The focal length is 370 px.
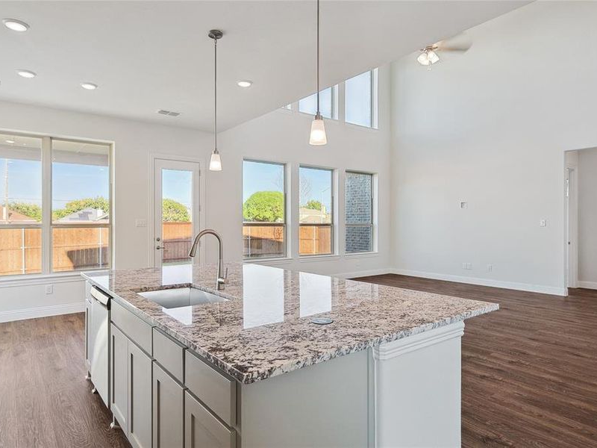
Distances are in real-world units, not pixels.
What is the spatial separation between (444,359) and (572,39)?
679cm

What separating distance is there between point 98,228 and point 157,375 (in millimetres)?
4403

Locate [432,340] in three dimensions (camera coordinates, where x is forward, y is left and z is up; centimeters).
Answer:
(155, -55, -48)

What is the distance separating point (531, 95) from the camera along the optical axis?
255 inches

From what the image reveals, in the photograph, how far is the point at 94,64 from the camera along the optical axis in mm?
3430

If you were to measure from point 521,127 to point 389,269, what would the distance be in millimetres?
3927

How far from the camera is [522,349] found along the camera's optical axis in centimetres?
359

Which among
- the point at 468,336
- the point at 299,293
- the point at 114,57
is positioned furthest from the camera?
the point at 468,336

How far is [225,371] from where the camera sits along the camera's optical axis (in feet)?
3.56

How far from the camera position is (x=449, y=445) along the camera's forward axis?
1.65 meters

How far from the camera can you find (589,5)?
19.0ft

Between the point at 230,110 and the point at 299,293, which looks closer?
the point at 299,293

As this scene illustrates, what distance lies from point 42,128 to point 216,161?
3.04 metres

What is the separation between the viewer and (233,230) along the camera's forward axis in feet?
21.0

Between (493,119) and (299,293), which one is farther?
(493,119)

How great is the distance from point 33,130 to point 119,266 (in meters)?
2.05

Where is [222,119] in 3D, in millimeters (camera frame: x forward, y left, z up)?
(5295, 1073, 1486)

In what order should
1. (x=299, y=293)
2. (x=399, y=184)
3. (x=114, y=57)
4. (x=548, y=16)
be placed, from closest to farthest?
1. (x=299, y=293)
2. (x=114, y=57)
3. (x=548, y=16)
4. (x=399, y=184)

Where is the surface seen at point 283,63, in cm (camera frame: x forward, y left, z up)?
(348, 14, 149)

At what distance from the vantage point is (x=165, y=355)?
151 cm

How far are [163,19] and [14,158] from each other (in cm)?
343

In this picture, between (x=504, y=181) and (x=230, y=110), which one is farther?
(x=504, y=181)

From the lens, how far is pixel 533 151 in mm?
6450
